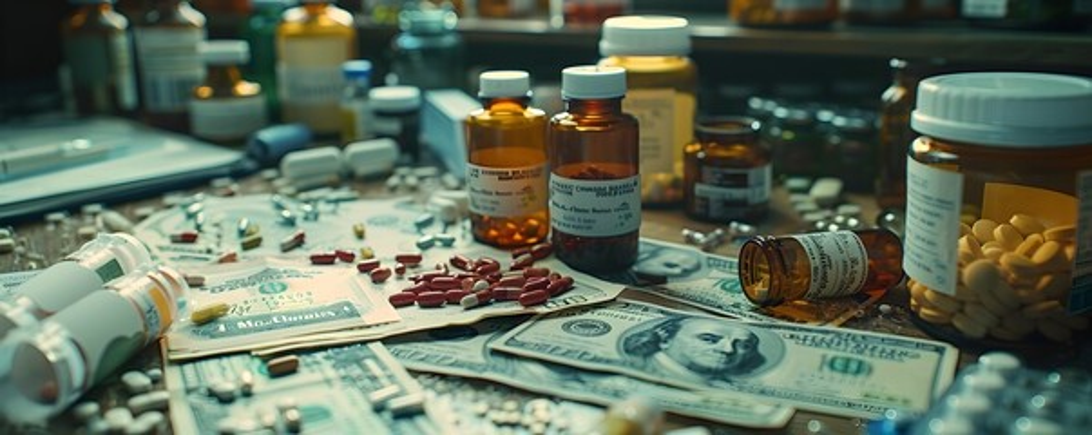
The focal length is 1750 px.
the blurred glass bottle located at column 656, row 95 max extent ... 3 inches
larger object (the pile of pills located at column 478, row 280 vs the hundred dollar bill located at column 745, row 356) ... The hundred dollar bill
the blurred glass bottle located at column 656, row 95/the hundred dollar bill located at column 745, row 356 farther from lens ... The blurred glass bottle
